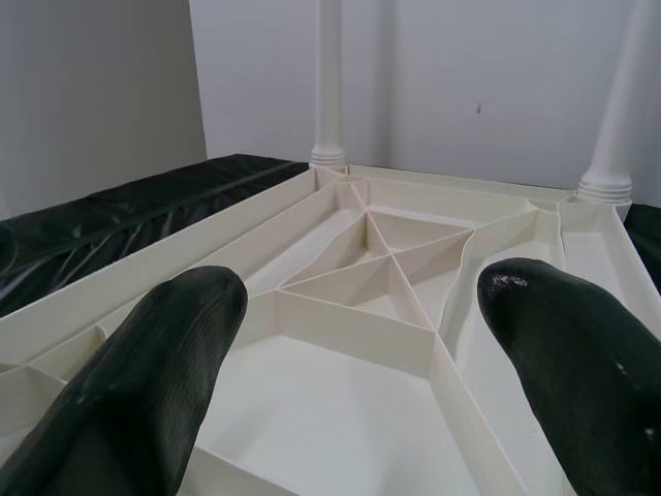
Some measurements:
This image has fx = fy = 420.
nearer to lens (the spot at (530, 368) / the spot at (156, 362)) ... spot at (156, 362)
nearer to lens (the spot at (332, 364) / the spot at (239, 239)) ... spot at (332, 364)
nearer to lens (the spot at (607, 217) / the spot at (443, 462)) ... spot at (443, 462)
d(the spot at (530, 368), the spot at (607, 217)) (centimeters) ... 40.1
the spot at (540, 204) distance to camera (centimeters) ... 41.4
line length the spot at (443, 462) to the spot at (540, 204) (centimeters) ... 31.7
